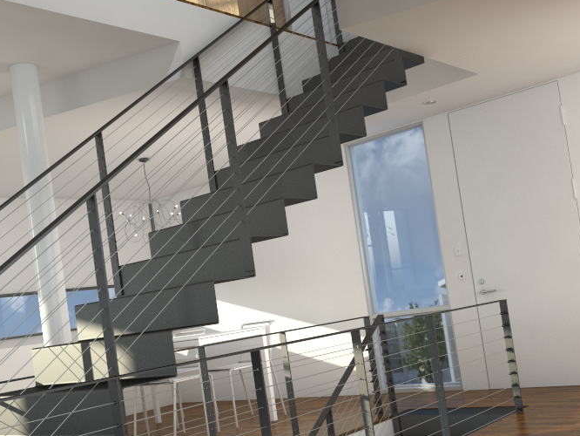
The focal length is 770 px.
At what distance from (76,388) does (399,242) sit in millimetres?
4082

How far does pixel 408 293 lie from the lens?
646 centimetres

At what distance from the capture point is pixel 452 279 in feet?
20.1

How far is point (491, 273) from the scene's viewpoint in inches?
232

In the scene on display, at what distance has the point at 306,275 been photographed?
23.2ft

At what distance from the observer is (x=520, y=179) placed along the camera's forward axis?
5.76 m

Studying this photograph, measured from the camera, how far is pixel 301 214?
7101 mm

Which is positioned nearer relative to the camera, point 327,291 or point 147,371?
point 147,371

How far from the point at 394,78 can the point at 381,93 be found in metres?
0.28

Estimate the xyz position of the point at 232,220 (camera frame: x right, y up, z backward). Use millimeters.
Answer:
(-268, -11, -3584)

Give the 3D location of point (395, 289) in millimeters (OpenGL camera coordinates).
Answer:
(901, -612, -6535)

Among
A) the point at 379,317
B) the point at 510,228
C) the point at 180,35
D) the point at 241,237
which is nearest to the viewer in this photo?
the point at 241,237

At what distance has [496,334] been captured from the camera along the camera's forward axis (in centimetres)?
587

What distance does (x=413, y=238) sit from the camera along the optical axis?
6.43 meters

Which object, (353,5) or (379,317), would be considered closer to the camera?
(353,5)

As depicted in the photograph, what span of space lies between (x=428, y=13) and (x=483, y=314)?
9.20ft

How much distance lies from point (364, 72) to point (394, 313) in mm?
2554

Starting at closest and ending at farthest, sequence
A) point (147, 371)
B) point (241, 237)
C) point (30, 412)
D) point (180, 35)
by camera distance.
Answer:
1. point (147, 371)
2. point (30, 412)
3. point (241, 237)
4. point (180, 35)

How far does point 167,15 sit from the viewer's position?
4356 millimetres

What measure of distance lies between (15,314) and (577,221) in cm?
490

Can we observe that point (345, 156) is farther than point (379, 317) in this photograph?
Yes

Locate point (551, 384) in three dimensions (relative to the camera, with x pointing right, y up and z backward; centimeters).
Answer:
(193, -122, -559)

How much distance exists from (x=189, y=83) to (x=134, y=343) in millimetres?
2022
